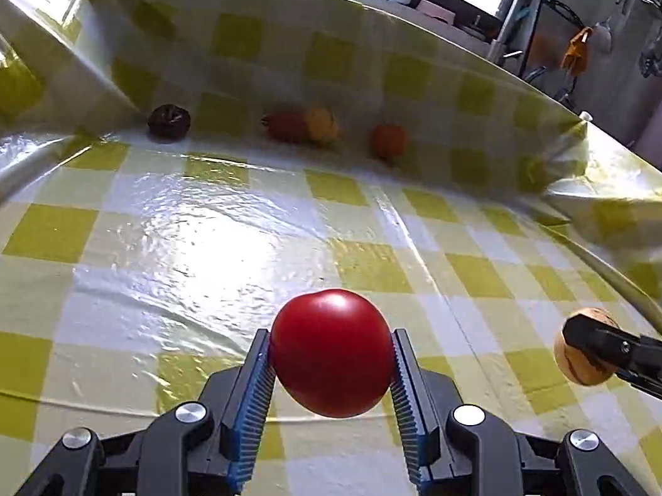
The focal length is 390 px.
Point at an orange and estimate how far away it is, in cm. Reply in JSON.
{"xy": [389, 142], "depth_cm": 45.7}
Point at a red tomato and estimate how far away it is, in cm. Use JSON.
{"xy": [330, 351], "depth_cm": 10.0}
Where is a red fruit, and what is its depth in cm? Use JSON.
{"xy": [283, 125], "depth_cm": 40.8}
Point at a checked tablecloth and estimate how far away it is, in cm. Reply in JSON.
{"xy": [181, 270], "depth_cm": 22.2}
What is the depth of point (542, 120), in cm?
55.1
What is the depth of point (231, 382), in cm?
9.1
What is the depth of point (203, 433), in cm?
7.4
